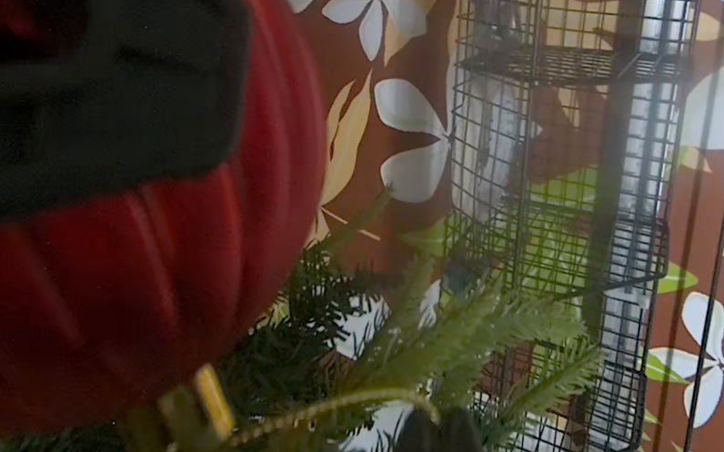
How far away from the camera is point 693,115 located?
0.41 meters

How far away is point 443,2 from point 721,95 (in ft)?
0.71

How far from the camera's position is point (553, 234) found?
1.603 ft

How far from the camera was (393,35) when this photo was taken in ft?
1.63

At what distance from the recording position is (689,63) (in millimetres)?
396

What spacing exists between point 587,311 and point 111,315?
482mm

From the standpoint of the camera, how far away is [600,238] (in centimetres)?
46.7

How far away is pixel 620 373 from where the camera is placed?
0.47 metres

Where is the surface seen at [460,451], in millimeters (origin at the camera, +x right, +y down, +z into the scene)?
(14, 27, 89)

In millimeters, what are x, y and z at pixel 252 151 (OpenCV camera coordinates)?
(-11, -8, 64)

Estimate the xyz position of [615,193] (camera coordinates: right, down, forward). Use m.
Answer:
(0.184, -0.023, 0.430)

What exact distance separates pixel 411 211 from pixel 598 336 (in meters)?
0.18

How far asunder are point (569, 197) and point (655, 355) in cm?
13.4

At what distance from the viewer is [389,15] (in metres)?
0.49

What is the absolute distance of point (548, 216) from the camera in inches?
19.12

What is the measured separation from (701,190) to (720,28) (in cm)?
11.0

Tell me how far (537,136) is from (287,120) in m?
0.43

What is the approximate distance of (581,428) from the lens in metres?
0.53
